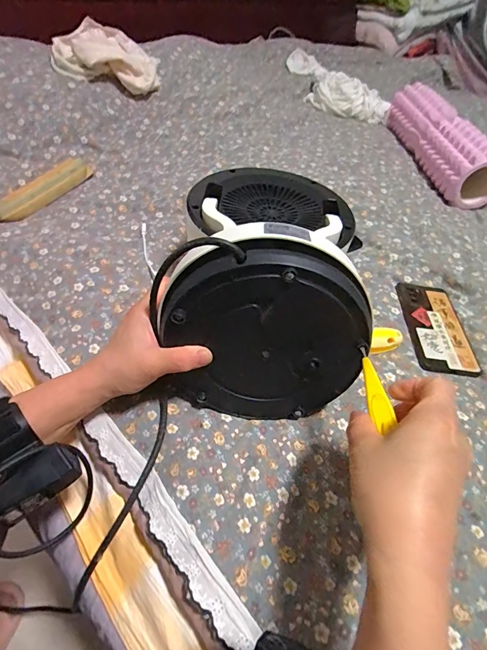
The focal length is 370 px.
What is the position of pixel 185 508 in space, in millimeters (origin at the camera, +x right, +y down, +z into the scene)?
(-52, 163, 330)

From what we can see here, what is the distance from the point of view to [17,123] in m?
0.686

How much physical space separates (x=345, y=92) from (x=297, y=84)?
0.566 ft

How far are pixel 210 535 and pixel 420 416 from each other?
204mm

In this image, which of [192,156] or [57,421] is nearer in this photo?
[57,421]

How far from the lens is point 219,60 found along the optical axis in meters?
0.946

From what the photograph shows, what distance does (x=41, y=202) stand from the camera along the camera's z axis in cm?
60.5

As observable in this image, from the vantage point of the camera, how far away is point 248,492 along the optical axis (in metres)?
0.335

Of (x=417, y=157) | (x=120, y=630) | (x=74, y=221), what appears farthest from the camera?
(x=417, y=157)

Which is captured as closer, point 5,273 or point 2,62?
point 5,273

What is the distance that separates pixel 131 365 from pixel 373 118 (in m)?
1.024

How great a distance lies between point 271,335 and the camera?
0.328 m

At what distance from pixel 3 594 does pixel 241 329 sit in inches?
28.83

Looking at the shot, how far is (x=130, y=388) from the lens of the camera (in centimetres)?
34.7

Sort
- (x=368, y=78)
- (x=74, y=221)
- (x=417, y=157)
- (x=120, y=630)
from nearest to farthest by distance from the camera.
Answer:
(x=120, y=630)
(x=74, y=221)
(x=417, y=157)
(x=368, y=78)

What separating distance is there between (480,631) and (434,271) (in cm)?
45.2

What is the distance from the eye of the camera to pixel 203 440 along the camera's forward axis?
1.202ft

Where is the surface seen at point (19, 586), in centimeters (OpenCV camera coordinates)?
(-42.9, 50.0, 71.4)

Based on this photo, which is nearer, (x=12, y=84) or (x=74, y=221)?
(x=74, y=221)

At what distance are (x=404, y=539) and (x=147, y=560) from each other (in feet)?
0.798

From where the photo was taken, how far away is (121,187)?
2.162 ft

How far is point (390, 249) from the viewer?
0.622 meters

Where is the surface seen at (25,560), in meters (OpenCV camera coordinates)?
(-0.427, 0.462, 0.730)
